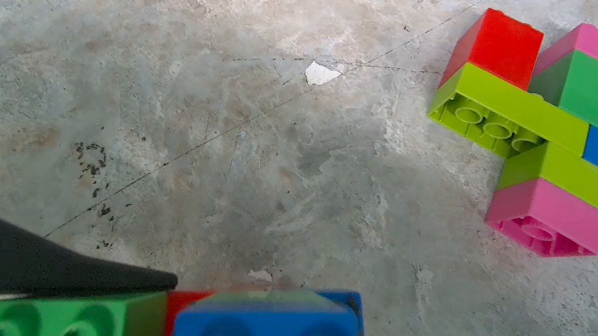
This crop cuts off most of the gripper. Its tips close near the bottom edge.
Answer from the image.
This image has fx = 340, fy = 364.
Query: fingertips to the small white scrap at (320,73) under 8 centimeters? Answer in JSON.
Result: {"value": false}
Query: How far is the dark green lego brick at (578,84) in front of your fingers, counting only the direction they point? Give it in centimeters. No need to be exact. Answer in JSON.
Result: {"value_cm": 11}
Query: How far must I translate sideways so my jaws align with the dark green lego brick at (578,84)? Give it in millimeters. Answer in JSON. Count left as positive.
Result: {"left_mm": -172}
